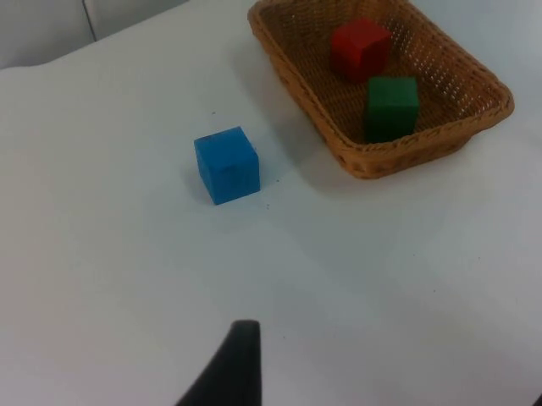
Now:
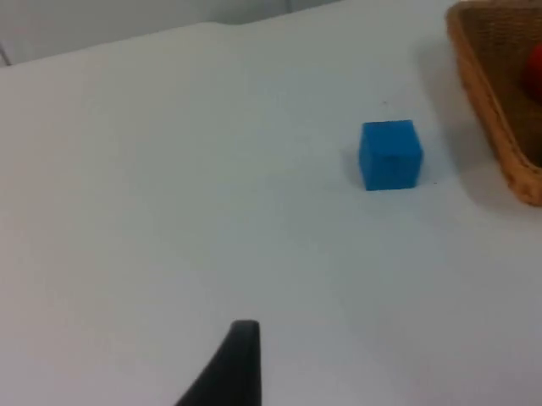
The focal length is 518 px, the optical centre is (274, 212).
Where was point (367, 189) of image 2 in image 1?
[215, 203]
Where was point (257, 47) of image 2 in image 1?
[66, 82]
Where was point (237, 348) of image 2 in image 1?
on the gripper
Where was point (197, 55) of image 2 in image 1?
[1, 104]
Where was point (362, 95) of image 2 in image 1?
[189, 109]
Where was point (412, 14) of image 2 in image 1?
[218, 20]
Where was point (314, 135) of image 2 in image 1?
[150, 161]
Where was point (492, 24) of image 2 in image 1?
[292, 17]
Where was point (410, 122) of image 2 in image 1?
[239, 128]
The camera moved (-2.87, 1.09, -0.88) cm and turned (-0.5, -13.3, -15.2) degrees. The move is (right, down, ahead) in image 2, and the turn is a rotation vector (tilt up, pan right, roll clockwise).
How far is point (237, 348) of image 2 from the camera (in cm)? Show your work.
Match in image 1: it moves with the camera, so can't triangulate
Depth by eye ~ 10.0 cm
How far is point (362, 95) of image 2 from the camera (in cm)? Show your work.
Match in image 1: (189, 109)
Lens distortion: small
Without the rotation = (189, 109) rotated by (0.5, 13.3, 15.2) degrees = (339, 102)
Shift in x = 339 - 362 = -23 px
Pixels from centre = 339 - 274 = 65 px
Depth = (focal length * move right - pixels from centre * move ahead) / shift = (518 * (-2.87) - 65 * (-0.88)) / (-23) = (-1486.66 - (-57.2)) / (-23) = -1429.46 / (-23) = 62.2 cm
